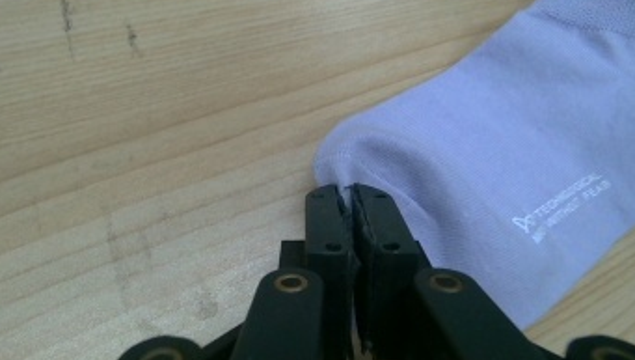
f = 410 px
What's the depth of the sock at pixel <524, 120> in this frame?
14.3 centimeters
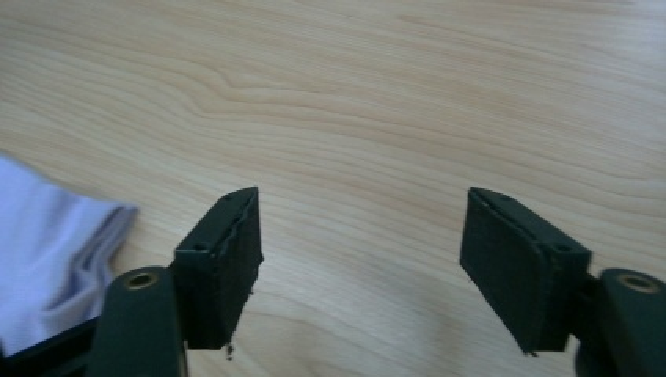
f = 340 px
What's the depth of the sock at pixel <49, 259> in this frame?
15.4 centimeters
